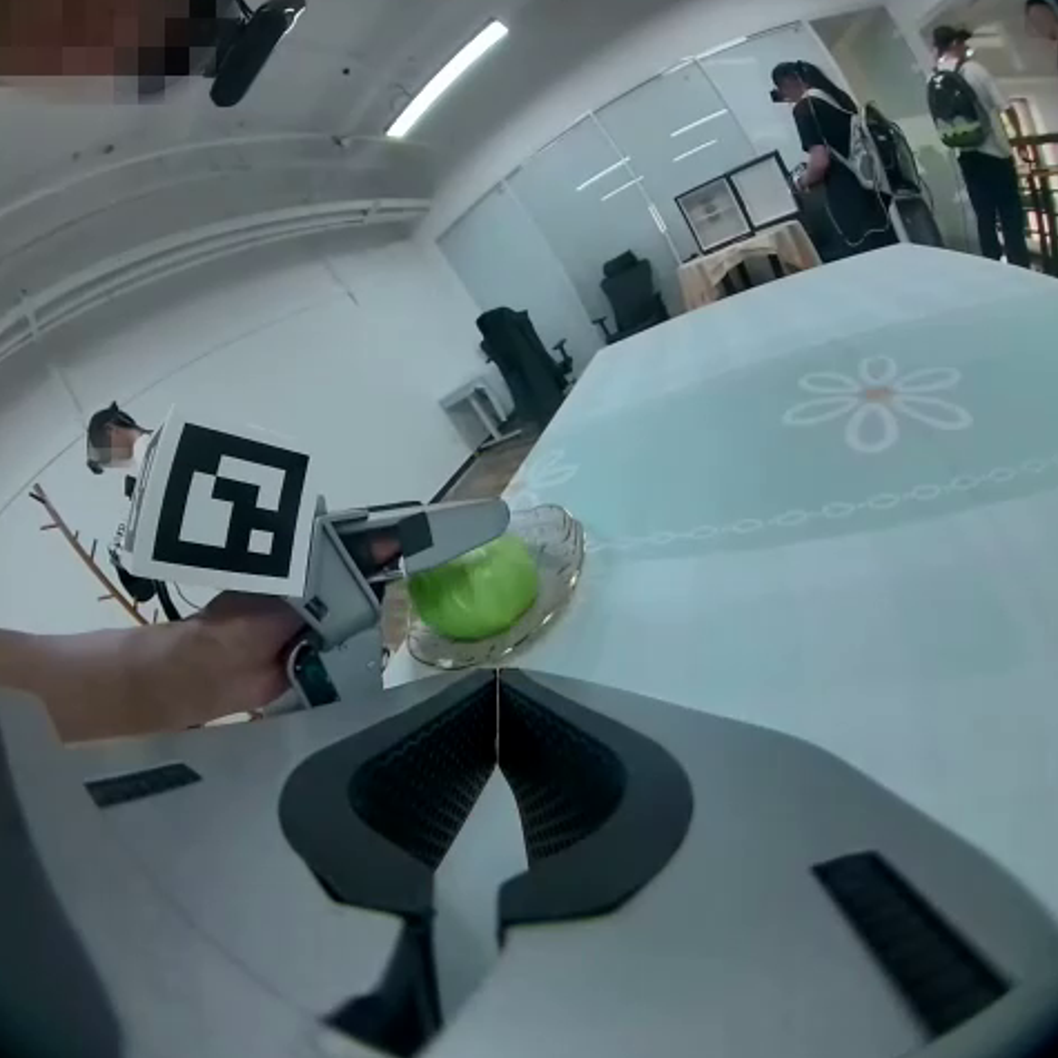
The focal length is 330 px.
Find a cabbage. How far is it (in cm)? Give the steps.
Position in the image: (471, 586)
Edges: (419, 619), (536, 571)
Apparent span = √((536 − 419)² + (619 − 571)²) = 126 px
Physical span ≈ 8.5 cm
Distance = focal length × physical span ÷ apparent span = 330 × 8.5 ÷ 126 = 22.3 cm
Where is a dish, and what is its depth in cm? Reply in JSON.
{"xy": [562, 537], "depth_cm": 25.3}
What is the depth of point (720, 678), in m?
0.12
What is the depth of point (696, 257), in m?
2.12
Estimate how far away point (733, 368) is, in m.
0.34
